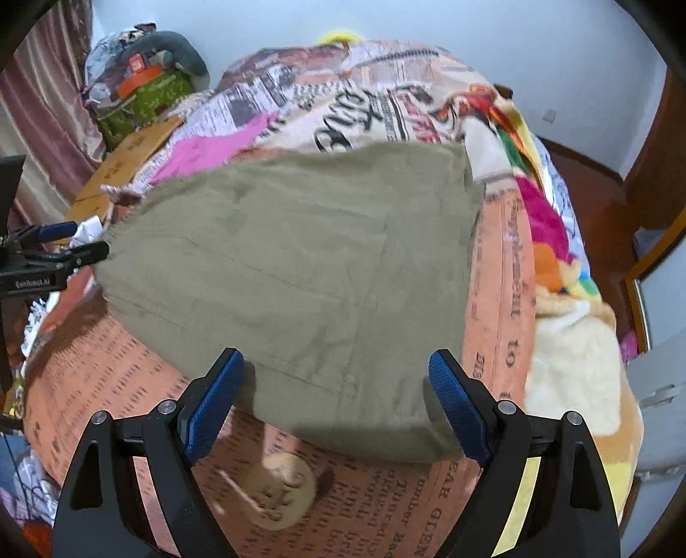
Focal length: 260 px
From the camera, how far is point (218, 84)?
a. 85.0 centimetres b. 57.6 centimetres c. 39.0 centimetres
b
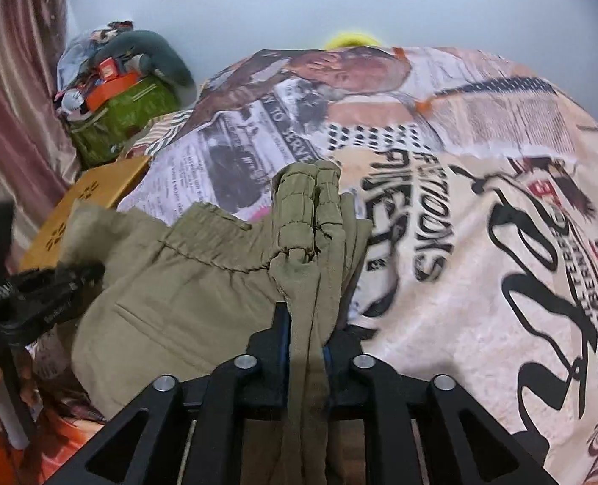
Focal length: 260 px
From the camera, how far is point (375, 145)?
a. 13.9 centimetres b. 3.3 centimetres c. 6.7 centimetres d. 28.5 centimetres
d
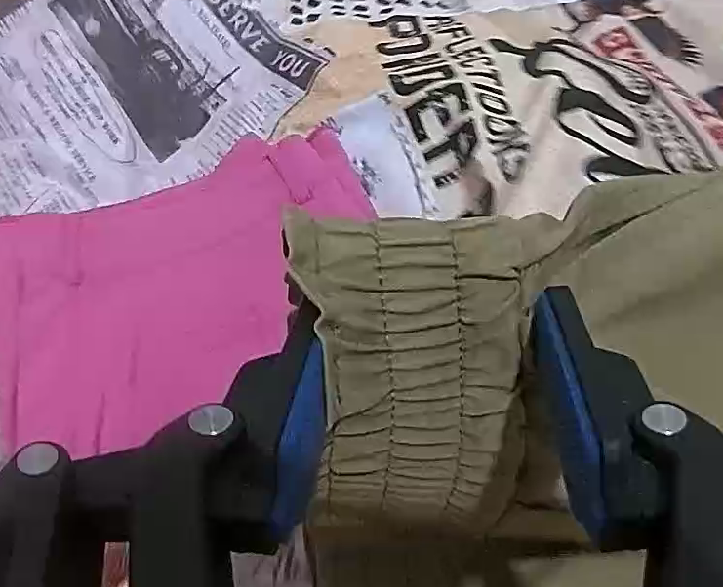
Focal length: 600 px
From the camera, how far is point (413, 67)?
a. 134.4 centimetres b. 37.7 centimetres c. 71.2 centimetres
b
